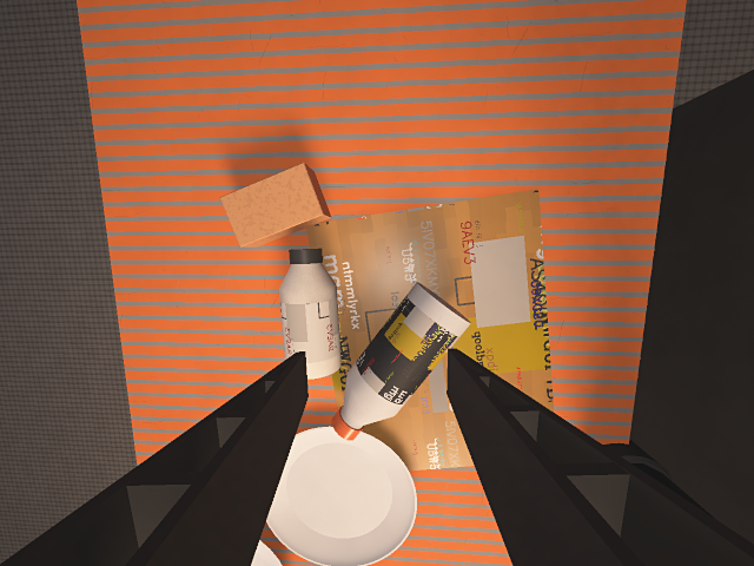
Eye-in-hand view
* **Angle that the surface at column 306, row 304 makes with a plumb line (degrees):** 77
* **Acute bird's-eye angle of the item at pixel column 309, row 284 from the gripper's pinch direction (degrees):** 89
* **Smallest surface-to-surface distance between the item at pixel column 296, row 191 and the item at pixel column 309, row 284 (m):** 0.017
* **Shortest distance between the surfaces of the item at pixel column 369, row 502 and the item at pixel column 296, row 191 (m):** 0.200
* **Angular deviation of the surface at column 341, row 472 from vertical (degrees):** 90
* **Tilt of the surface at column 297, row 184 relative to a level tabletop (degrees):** 0
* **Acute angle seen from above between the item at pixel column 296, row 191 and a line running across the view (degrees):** 20
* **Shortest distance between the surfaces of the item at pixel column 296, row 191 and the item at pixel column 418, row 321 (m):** 0.103
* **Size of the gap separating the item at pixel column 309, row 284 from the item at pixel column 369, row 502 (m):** 0.073
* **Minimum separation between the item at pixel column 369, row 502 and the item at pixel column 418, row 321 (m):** 0.010
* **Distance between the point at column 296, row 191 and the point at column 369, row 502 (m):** 0.344
